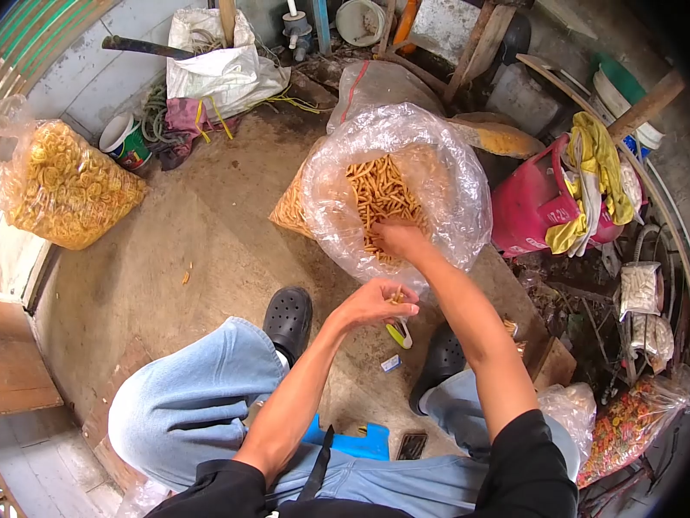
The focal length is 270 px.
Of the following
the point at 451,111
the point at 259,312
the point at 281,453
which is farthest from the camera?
the point at 451,111

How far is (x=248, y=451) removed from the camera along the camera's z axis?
0.260 meters

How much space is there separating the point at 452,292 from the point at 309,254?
17.83 inches

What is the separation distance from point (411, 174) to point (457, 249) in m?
0.194

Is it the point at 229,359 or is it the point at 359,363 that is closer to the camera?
the point at 229,359

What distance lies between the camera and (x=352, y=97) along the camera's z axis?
672mm

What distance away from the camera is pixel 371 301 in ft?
1.359

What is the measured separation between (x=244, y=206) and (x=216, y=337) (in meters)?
0.464

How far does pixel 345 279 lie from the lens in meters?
0.718

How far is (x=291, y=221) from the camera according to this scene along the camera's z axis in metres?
0.661

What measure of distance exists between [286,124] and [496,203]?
0.715 meters

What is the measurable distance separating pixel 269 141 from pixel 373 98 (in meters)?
0.369

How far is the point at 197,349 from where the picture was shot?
1.149 ft

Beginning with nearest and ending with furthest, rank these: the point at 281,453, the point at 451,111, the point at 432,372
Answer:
the point at 281,453 → the point at 432,372 → the point at 451,111

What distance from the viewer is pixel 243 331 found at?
1.565 feet

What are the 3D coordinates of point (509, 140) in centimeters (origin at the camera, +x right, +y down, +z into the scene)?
(41.8, -29.8, 52.3)

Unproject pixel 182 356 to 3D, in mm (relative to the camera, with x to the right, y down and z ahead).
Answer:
(-233, 141, 311)

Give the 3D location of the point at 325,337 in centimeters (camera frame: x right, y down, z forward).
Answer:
(-2.8, 11.8, 38.4)

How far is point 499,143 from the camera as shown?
20.75 inches

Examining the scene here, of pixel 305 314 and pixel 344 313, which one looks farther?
pixel 305 314

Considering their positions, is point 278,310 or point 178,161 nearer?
point 278,310

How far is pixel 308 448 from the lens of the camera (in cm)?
38.7

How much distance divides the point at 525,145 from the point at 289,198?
64.4cm
